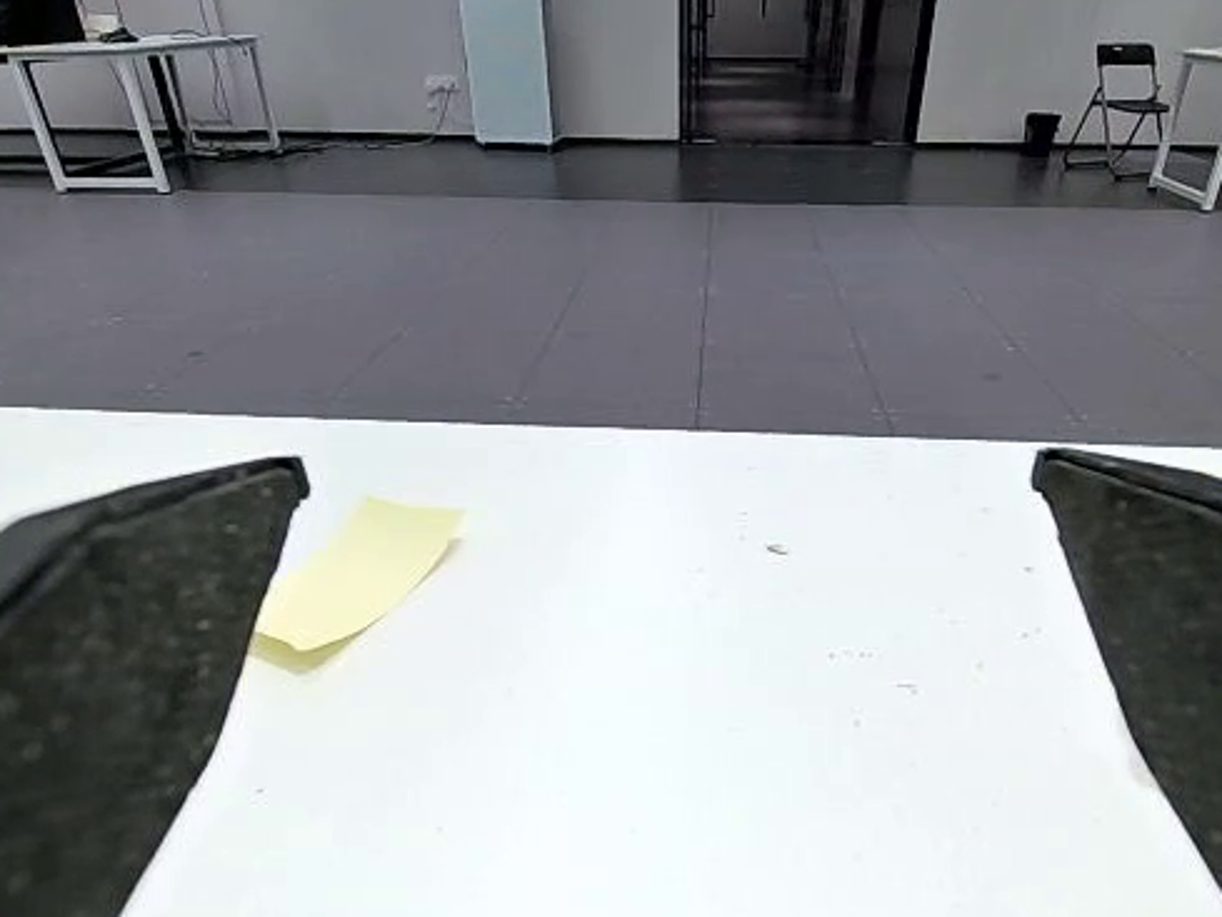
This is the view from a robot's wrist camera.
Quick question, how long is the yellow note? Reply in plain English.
I'd put the yellow note at 8.1 centimetres.
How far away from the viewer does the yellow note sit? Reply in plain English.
Maybe 29.6 centimetres.
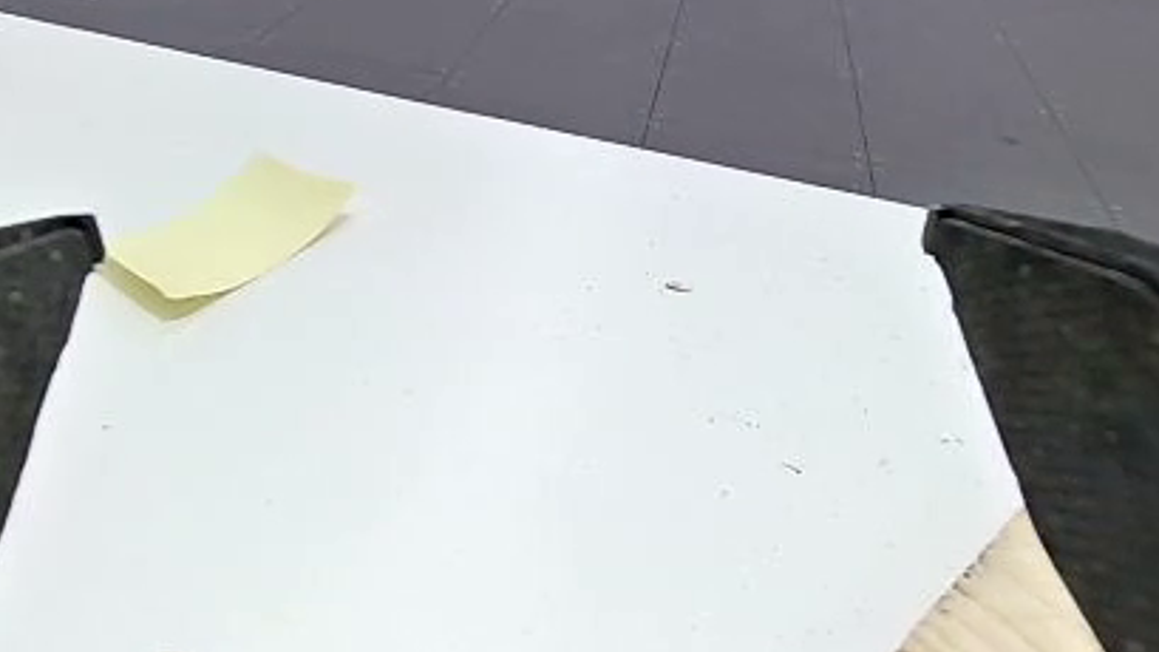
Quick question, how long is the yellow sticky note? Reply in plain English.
I'd put the yellow sticky note at 8.4 centimetres.
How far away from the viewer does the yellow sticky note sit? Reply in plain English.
Maybe 32.3 centimetres.
